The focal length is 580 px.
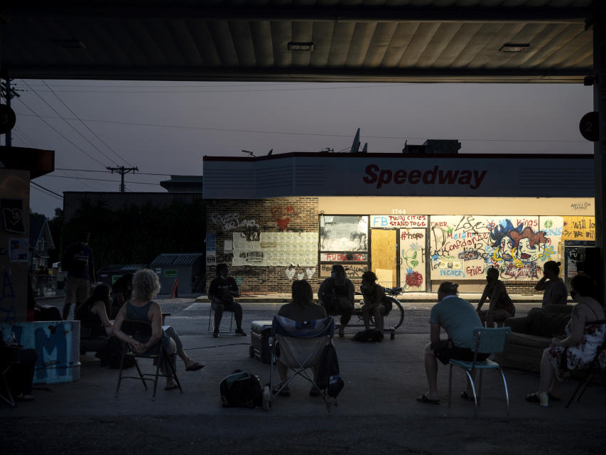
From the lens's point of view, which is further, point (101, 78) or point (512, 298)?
point (512, 298)

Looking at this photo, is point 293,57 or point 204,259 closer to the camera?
point 293,57

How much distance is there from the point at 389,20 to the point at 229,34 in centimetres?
408

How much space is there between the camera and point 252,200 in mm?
22570

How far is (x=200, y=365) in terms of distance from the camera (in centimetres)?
849

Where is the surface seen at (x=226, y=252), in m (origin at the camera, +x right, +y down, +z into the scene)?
(-2.96, 0.97, 22.45)

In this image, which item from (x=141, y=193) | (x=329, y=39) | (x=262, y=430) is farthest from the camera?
(x=141, y=193)

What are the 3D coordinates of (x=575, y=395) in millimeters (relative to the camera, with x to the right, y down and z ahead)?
(3118, 1926, 6590)

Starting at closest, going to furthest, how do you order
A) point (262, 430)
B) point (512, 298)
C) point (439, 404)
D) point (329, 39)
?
point (262, 430)
point (439, 404)
point (329, 39)
point (512, 298)

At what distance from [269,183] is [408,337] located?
37.0ft

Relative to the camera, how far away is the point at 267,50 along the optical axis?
15472 mm

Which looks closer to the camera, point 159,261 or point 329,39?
point 329,39

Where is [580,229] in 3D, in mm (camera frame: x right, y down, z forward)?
(10850, 98, 22513)

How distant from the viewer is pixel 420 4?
12.7 m

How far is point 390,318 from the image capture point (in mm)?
15422

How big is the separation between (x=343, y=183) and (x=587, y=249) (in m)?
11.2

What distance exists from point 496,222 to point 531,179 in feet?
6.80

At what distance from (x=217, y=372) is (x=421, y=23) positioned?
934 cm

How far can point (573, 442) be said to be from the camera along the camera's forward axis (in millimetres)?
5234

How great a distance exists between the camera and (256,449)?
5.00m

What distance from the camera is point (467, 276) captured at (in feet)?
73.8

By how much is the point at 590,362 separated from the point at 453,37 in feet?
32.8

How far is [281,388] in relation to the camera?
6.78 m
